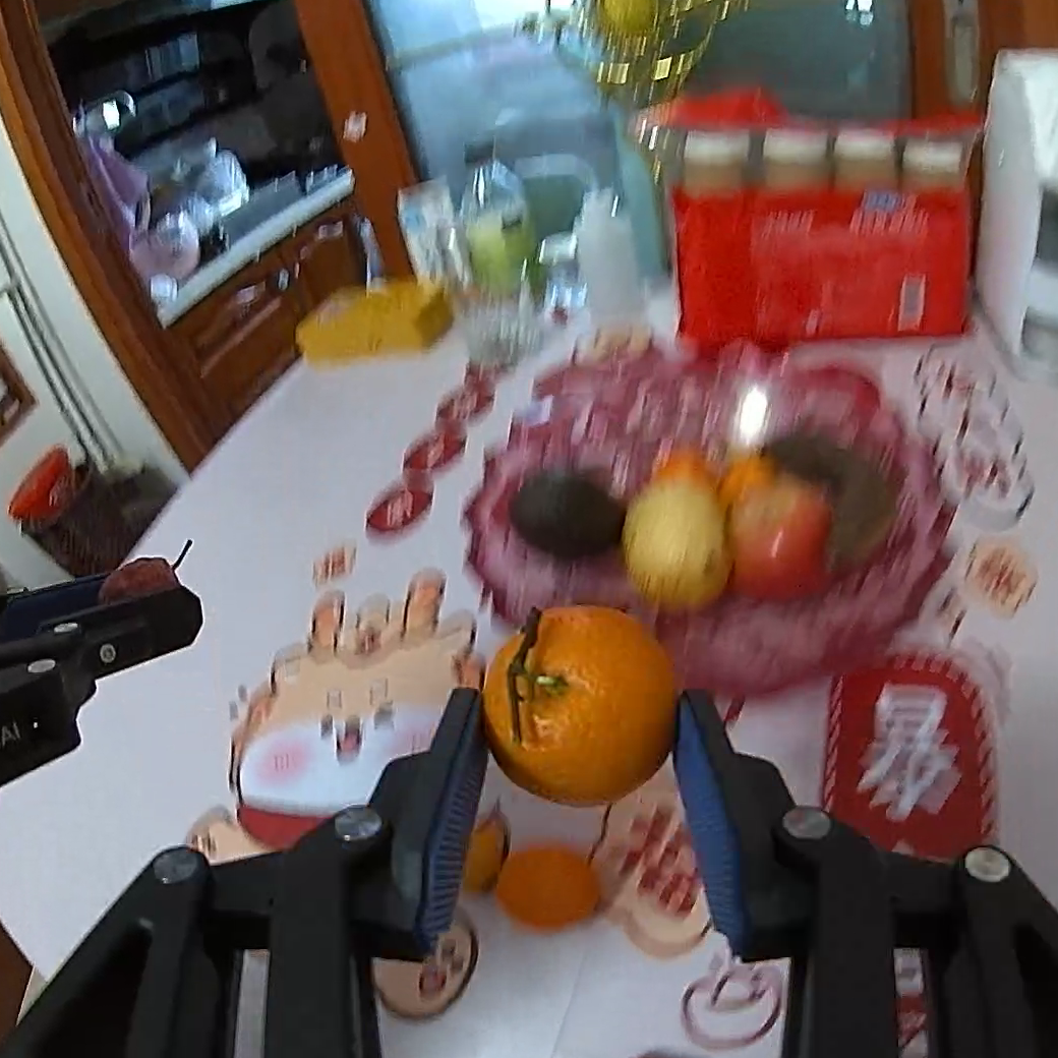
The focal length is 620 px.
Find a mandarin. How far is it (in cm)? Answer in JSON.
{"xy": [581, 705], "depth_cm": 10.3}
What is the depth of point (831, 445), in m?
0.351
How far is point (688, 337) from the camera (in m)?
0.553
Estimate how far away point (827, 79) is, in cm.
47.8
